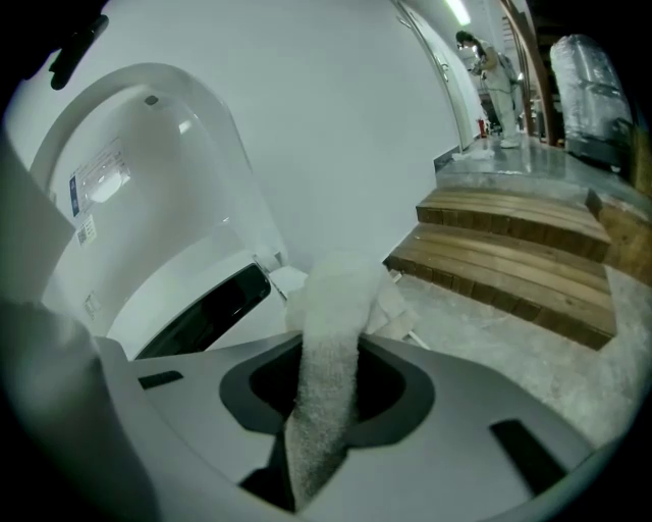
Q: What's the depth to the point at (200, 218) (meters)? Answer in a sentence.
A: The point at (200, 218) appears at a camera distance of 0.165 m.
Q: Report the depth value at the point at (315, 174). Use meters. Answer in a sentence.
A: The camera sees the point at (315, 174) at a depth of 0.450 m.
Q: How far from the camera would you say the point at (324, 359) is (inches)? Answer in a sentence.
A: Looking through the camera, the point at (324, 359) is about 3.1 in away.
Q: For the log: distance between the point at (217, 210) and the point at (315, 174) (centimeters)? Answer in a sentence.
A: The point at (217, 210) and the point at (315, 174) are 35.8 cm apart.
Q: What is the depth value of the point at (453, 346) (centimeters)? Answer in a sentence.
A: Looking through the camera, the point at (453, 346) is about 38.1 cm away.
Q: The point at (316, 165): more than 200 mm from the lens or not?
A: Yep
